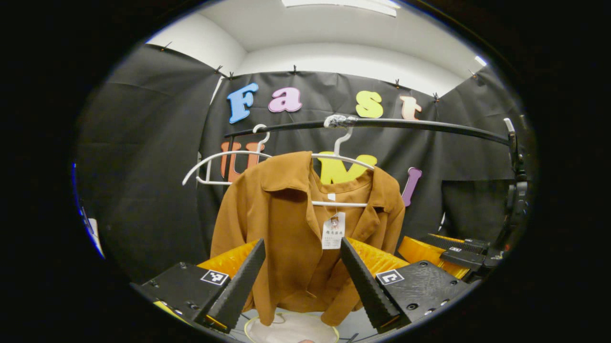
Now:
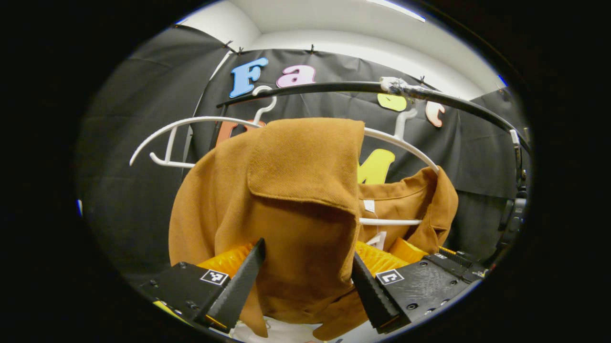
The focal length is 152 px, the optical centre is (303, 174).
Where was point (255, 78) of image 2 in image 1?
[249, 104]
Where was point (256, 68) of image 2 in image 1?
[248, 94]
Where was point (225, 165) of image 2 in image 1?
[250, 180]
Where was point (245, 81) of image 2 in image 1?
[241, 107]
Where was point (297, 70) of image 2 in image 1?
[284, 93]
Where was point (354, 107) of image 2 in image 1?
hidden
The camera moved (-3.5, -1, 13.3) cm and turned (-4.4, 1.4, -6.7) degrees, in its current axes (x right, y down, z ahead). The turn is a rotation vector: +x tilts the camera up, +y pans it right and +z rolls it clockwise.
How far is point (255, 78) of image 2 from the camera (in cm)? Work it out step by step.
Same point in image 1: (249, 104)
Lens distortion: too large to triangulate
Depth by eye ≈ 69.3 cm
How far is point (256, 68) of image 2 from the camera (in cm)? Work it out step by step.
Same point in image 1: (248, 94)
Lens distortion: too large to triangulate
Depth by eye ≈ 68.8 cm
